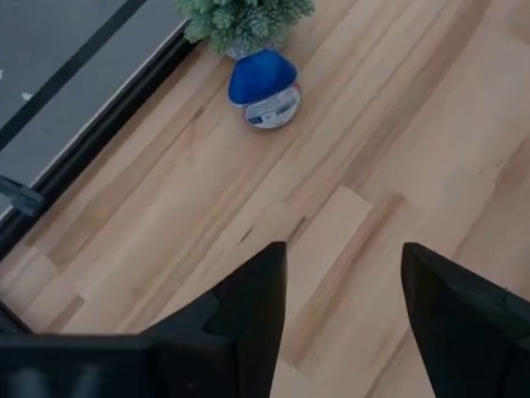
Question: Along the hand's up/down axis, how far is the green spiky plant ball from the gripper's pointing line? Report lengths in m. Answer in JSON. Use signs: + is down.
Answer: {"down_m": -0.098}

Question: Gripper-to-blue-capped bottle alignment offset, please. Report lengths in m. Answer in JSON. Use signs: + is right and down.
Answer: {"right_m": -0.058, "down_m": -0.023}

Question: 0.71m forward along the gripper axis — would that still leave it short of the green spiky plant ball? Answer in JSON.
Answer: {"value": false}

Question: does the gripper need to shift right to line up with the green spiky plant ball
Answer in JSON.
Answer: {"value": false}

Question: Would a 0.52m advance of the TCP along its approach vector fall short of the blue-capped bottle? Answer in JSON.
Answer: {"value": false}

